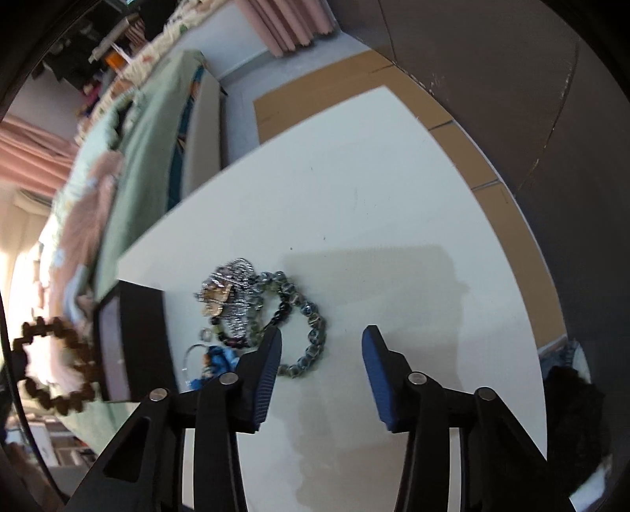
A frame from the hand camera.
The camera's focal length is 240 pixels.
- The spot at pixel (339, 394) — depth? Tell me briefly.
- The spot at pixel (339, 394) sits about 132 mm away.
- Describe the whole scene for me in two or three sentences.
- A black gripper with two fingers reaches over a white tabletop where a small pile of beaded bracelets and silvery chain jewellery lies. A dark, box-shaped object stands at the table's left, with a brown beaded loop further left. Behind the table are a bed with green bedding and pink curtains.
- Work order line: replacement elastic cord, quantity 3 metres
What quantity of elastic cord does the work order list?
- 3 metres
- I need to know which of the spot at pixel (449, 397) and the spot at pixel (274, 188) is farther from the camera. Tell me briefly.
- My answer is the spot at pixel (274, 188).
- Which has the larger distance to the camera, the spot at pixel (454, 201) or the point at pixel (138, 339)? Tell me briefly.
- I think the point at pixel (138, 339).
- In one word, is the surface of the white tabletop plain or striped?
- Plain
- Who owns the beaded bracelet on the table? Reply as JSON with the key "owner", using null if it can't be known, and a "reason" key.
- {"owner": null, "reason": "The photo does not show who owns the bracelet."}
